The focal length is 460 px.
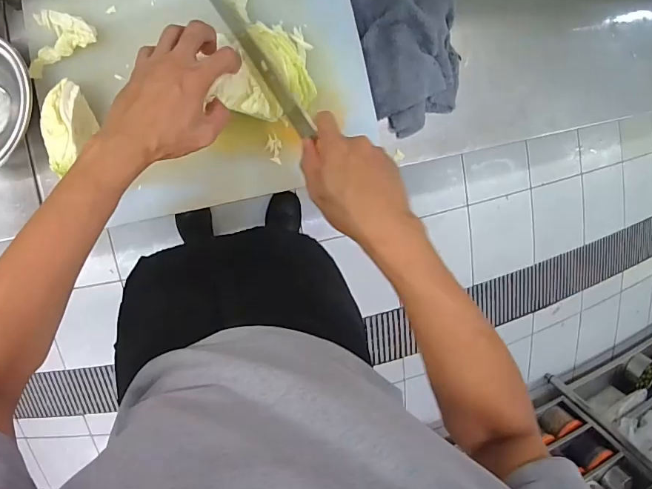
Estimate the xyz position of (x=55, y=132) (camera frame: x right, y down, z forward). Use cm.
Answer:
(-27.9, -11.6, 40.4)

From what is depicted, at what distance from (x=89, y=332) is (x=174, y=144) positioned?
1204mm

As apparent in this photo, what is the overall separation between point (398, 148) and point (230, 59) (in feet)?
0.89

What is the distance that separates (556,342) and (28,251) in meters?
2.05

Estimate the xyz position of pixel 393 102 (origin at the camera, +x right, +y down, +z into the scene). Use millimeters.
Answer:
(90, -173, 546)

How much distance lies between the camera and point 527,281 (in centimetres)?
177.2

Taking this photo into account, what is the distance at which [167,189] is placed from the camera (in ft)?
1.66

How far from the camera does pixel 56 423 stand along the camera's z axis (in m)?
1.40

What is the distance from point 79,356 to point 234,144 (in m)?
1.26

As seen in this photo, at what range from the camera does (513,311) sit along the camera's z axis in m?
1.83

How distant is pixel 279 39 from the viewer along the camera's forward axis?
0.46 meters

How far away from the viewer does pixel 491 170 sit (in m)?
1.56

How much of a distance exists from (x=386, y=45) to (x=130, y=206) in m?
0.37

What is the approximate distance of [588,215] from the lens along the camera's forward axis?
179.0 cm

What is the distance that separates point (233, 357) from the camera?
0.39 metres

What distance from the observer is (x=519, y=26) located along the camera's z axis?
1.916 feet

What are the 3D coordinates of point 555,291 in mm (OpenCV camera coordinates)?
(1045, 222, 1851)

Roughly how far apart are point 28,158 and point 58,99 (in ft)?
0.46
